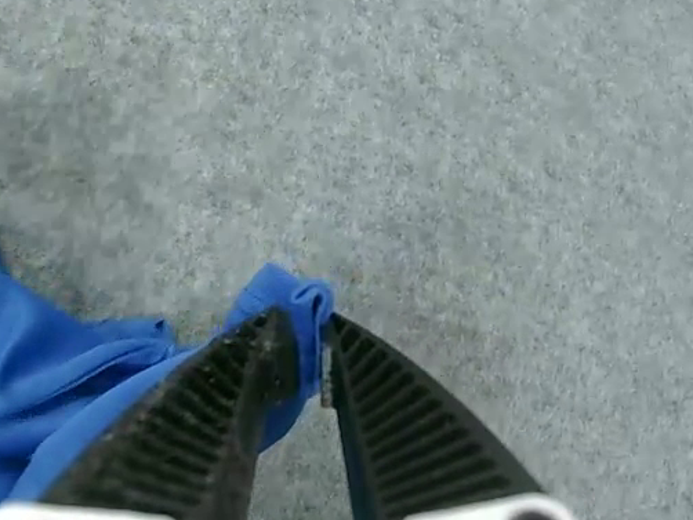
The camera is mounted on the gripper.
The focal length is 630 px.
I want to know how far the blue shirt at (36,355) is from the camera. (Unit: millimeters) 206 millimeters
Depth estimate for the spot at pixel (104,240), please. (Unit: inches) 9.6 inches
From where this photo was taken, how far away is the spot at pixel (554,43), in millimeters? 359 millimeters
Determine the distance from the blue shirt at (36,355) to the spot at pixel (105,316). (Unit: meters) 0.036 meters
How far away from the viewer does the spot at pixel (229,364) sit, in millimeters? 115 millimeters
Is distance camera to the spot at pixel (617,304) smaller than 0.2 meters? nope
